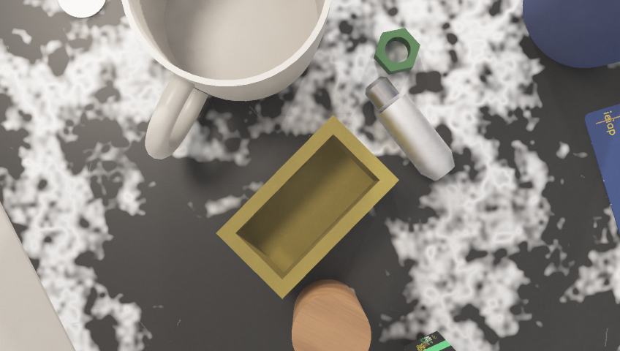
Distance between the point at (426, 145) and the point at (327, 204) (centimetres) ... 6
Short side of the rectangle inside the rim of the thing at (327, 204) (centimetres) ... 3
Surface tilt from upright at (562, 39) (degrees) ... 3
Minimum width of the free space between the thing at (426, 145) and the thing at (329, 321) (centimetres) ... 6
